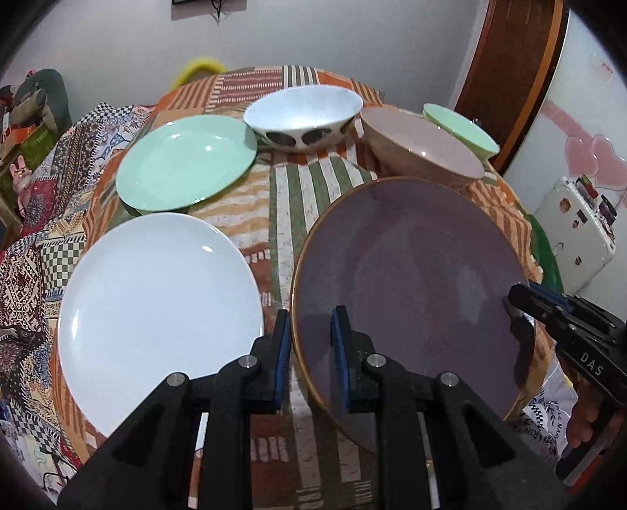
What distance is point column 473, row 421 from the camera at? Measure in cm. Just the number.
4.5
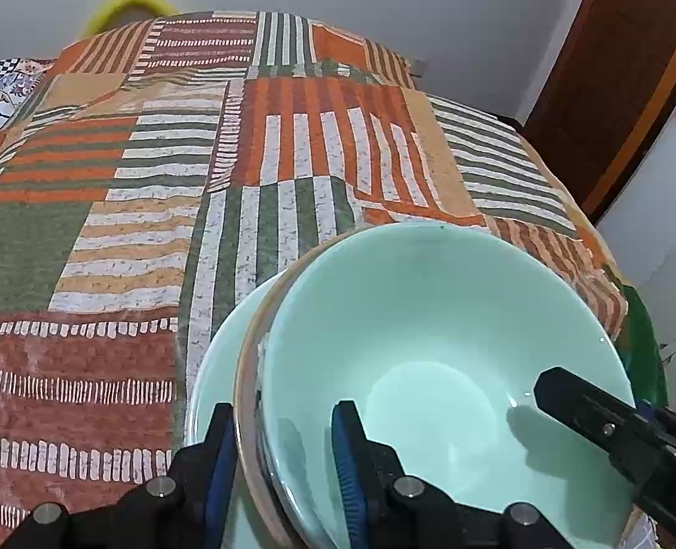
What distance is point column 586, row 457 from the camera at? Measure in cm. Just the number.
12.5
